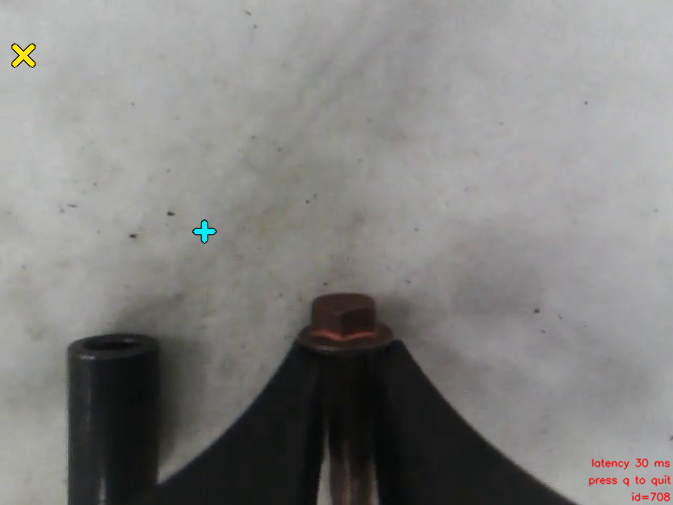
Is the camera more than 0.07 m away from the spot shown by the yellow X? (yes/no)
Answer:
Yes
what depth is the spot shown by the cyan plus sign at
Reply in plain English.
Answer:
About 0.115 m from the camera.
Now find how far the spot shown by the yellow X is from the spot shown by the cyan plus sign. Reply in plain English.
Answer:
Roughly 0.052 m in a straight line.
